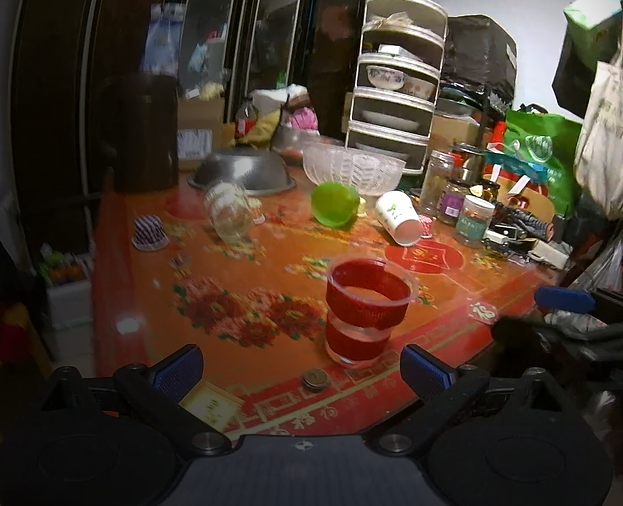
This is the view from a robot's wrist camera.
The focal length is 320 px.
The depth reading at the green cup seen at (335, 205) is 0.508 m.
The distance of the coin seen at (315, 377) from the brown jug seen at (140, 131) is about 0.567 m.
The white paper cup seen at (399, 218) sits 0.472 m from the camera.
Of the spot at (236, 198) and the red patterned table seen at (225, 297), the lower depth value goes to the red patterned table seen at (225, 297).
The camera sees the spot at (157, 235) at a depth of 0.380 m.
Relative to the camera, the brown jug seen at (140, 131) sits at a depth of 0.529 m.
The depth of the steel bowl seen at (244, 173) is 0.630 m.
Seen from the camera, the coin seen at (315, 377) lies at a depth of 0.232 m.
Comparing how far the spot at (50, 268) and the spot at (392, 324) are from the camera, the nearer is the spot at (392, 324).
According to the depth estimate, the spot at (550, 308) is 0.205 m from the camera.
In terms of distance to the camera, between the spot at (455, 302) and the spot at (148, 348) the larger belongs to the spot at (455, 302).
